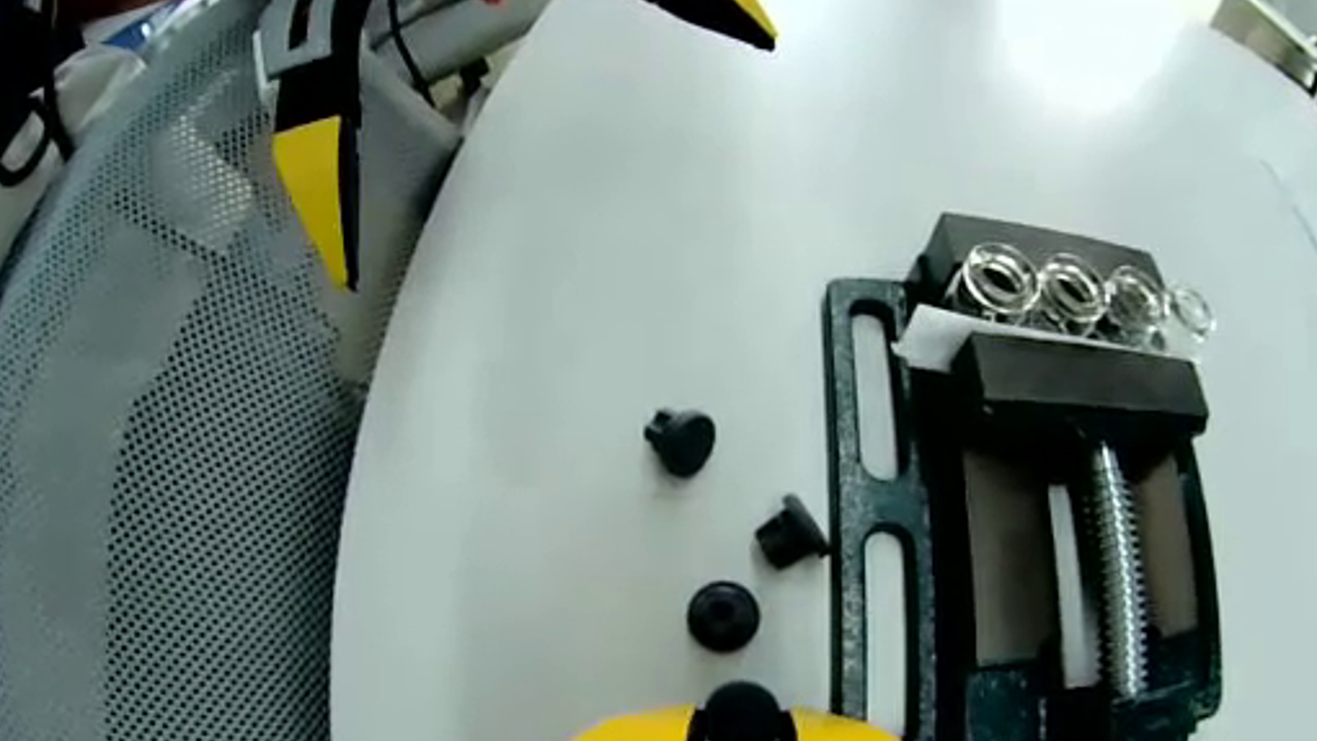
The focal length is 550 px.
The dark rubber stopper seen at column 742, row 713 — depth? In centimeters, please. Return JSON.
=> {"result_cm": 11.9}
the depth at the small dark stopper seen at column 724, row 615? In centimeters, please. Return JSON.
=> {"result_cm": 13.5}
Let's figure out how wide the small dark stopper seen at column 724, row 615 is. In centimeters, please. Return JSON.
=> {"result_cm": 1.8}
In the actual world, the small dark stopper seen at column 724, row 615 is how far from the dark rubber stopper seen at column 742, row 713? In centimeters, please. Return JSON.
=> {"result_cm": 2.6}
